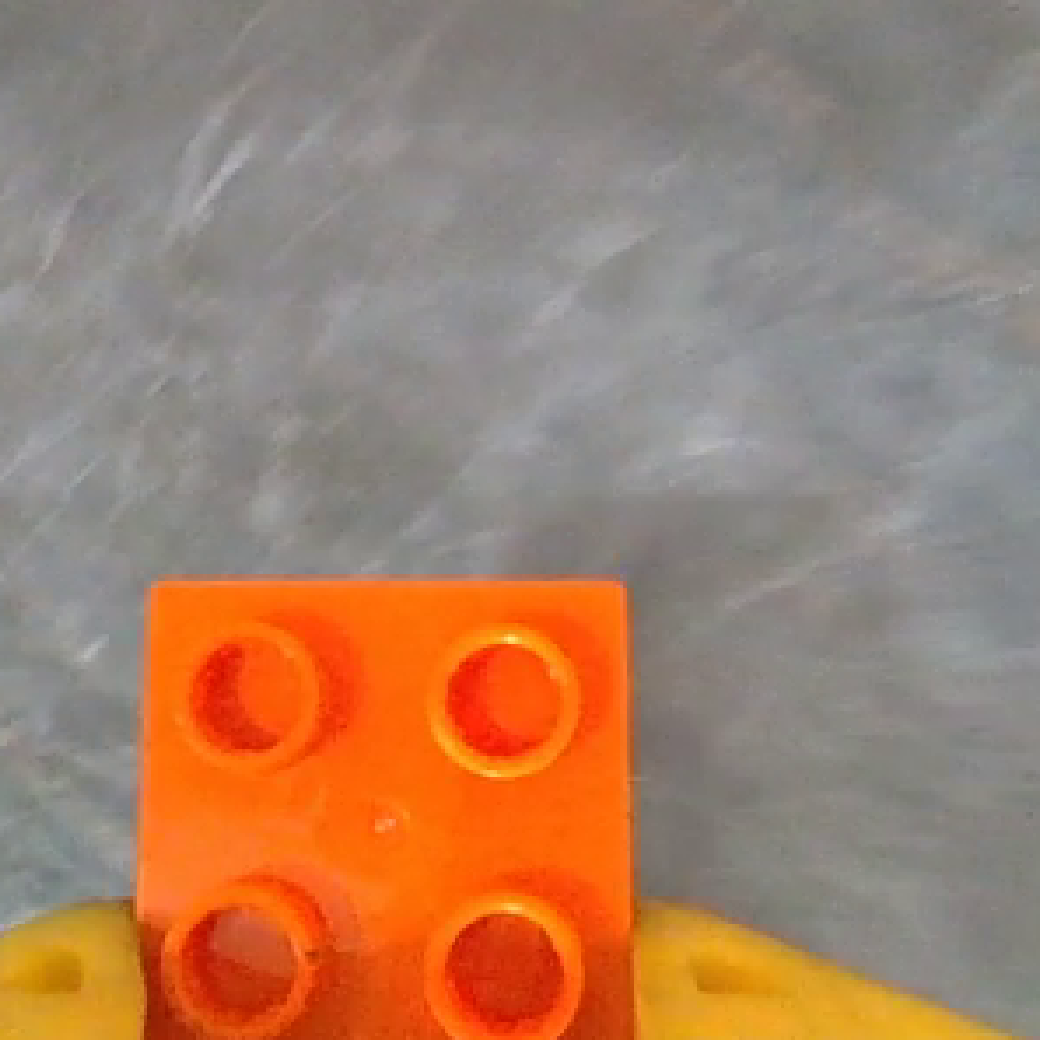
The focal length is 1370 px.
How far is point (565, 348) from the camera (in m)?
0.157
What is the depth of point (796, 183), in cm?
15.9
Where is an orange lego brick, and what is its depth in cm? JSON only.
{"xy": [383, 765], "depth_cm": 8.5}
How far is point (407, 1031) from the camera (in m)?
0.082
